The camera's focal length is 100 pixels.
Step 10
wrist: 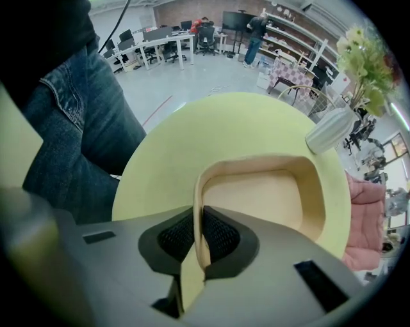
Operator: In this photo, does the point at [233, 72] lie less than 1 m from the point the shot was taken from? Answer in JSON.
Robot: {"value": false}
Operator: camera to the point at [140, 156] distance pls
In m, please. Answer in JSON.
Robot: {"value_m": 0.14}
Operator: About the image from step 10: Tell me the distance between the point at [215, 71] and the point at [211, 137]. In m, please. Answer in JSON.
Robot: {"value_m": 2.46}
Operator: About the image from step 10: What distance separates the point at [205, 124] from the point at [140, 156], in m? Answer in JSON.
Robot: {"value_m": 0.12}
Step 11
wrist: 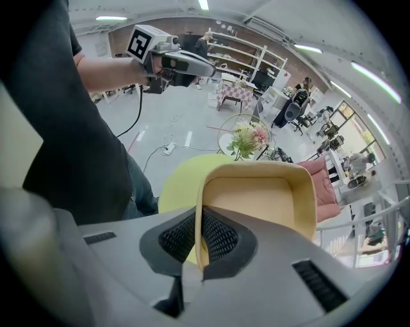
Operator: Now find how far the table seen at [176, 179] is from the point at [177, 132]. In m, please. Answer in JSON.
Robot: {"value_m": 1.31}
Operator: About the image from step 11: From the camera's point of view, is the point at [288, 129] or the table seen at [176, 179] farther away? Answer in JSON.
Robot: {"value": "point at [288, 129]"}
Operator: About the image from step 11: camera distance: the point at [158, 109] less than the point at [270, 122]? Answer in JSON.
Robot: {"value": true}
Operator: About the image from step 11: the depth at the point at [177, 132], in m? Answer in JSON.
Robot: {"value_m": 1.60}
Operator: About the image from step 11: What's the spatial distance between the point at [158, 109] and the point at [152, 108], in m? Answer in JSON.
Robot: {"value_m": 0.13}
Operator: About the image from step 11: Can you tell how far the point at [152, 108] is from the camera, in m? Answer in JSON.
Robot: {"value_m": 1.86}
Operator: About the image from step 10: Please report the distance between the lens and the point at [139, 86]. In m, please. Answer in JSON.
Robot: {"value_m": 1.51}
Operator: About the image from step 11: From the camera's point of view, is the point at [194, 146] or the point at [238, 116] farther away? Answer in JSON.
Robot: {"value": "point at [238, 116]"}
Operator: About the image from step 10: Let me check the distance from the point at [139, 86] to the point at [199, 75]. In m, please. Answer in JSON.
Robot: {"value_m": 1.26}
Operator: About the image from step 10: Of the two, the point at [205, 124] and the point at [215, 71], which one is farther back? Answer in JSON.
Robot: {"value": "point at [215, 71]"}
